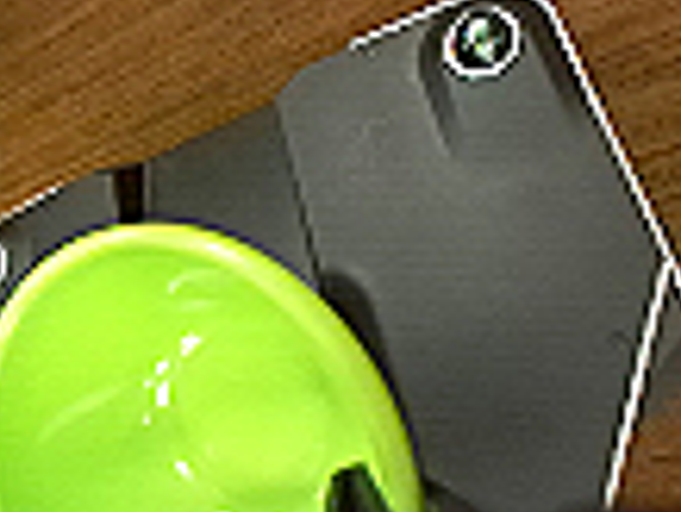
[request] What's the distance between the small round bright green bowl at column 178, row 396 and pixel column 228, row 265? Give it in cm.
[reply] 5.8 cm.
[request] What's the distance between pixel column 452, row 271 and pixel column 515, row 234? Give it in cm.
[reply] 5.1 cm.
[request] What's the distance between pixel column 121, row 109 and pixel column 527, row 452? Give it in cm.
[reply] 74.6 cm.
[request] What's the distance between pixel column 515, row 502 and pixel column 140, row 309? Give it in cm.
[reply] 31.7 cm.
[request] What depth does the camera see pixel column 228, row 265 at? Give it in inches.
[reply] 5.0 in.
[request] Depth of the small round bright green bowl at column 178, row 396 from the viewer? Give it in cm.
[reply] 16.4 cm.
